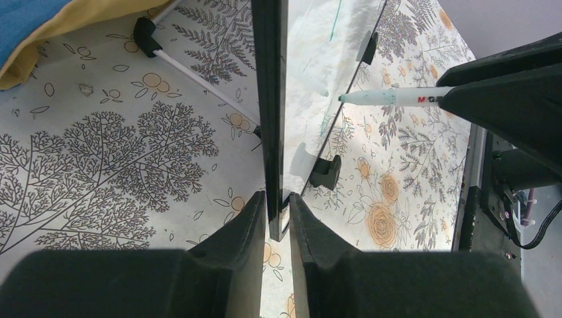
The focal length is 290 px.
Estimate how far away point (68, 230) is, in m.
0.136
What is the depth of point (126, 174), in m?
0.157
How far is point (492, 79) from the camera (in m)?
0.129
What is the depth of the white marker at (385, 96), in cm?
14.6
